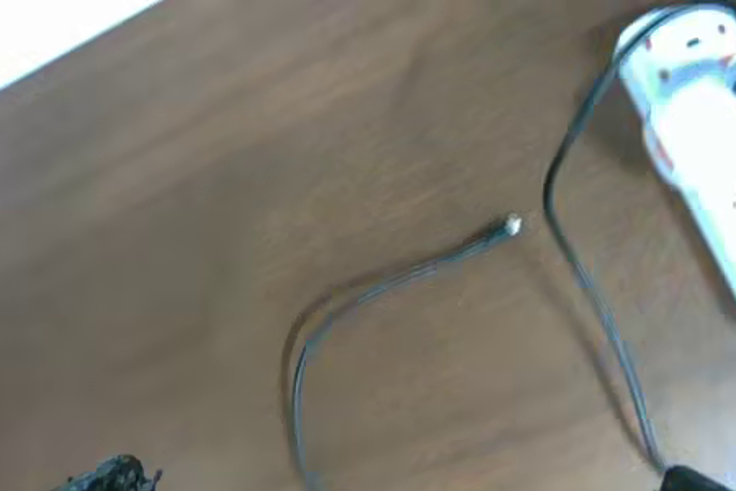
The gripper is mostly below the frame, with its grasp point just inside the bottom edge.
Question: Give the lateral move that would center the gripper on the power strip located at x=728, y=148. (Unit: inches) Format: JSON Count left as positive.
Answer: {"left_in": -6.6}

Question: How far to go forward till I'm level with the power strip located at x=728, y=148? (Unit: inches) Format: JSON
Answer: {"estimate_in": 8.4}

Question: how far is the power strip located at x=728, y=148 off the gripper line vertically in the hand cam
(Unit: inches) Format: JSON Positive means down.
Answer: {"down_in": -1.0}

